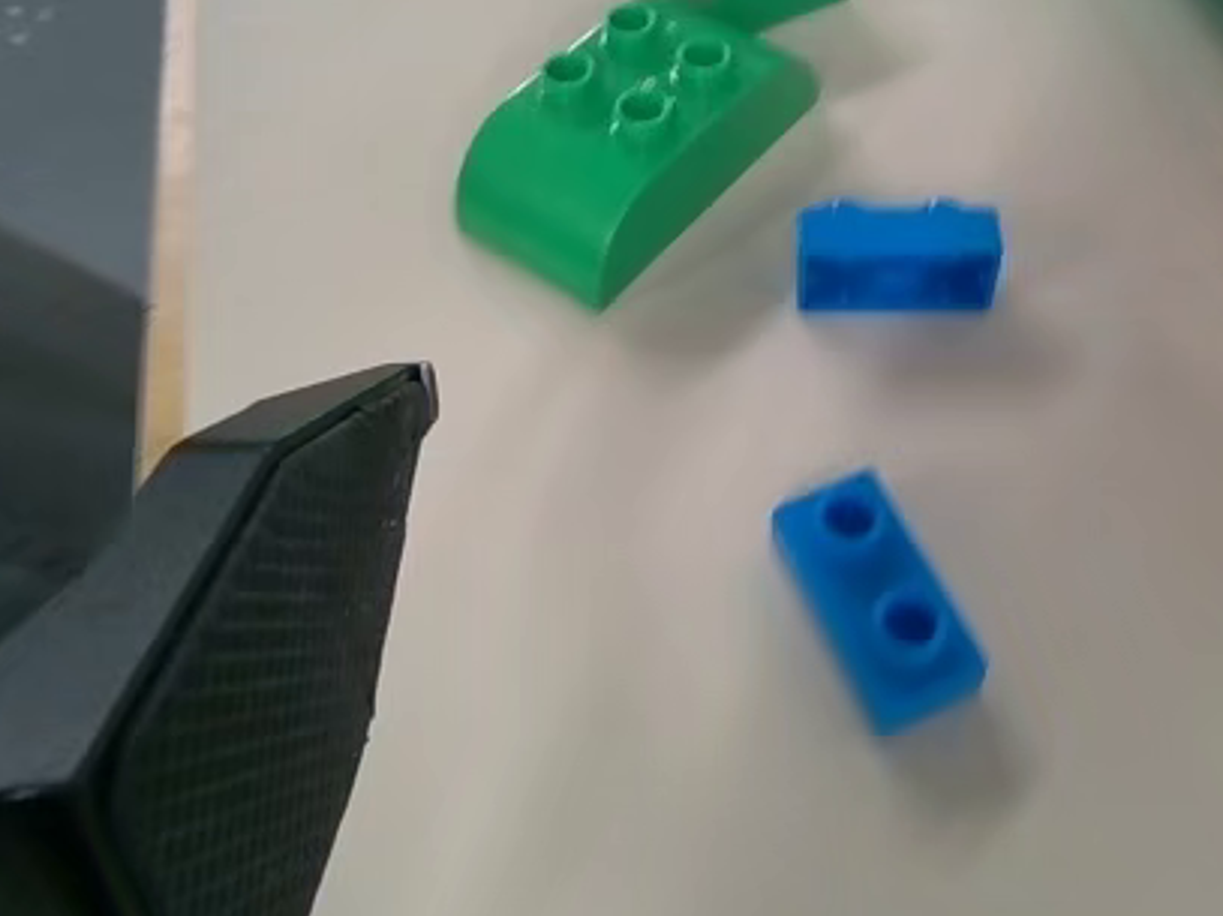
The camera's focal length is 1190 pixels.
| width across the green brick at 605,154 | 35 millimeters. |
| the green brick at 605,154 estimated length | 53 millimeters. |
